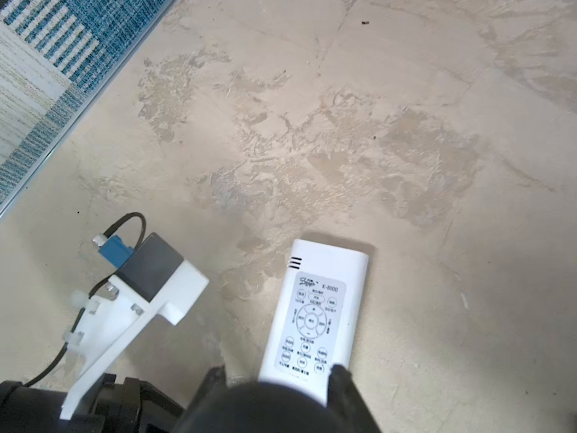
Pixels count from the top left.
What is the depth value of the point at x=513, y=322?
Roughly 0.202 m
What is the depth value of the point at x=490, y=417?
Roughly 0.191 m
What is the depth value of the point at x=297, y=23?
Roughly 0.348 m
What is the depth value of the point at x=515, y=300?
Roughly 0.205 m
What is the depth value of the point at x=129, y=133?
Roughly 0.370 m
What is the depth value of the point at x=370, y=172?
Roughly 0.262 m
